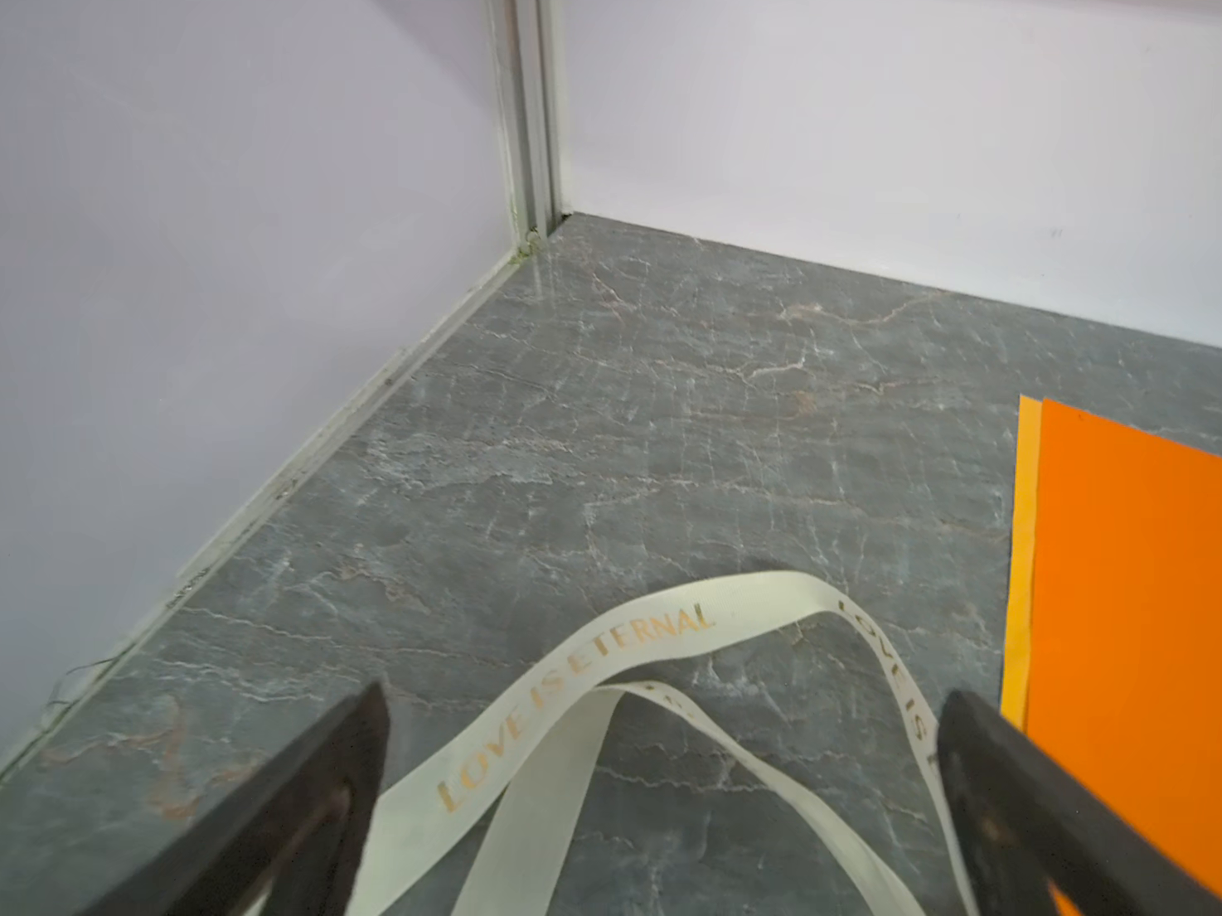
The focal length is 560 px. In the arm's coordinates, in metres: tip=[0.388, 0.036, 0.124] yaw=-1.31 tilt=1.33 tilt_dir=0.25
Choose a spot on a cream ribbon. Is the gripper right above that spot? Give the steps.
Cream ribbon: pixel (617, 661)
Spot straight below the gripper: (623, 899)
Gap right in the picture ≈ -0.004 m
Gap up in the picture ≈ 0.059 m
Picture right, in the arm's axes = (cos(yaw), sin(yaw)) = (cos(-1.31), sin(-1.31)) = (0.258, -0.966)
Picture up, in the arm's axes = (-sin(yaw), cos(yaw)) = (0.966, 0.258)
Move = gap right * picture right + gap up * picture up = -0.004 * (0.258, -0.966) + 0.059 * (0.966, 0.258) = (0.056, 0.019) m
Goal = tip + move = (0.388, 0.036) + (0.056, 0.019) = (0.444, 0.055) m
Distance to move = sqrt(0.056^2 + 0.019^2) = 0.059 m
Lined up (within 0.02 m)? 0.059 >= 0.02, so no
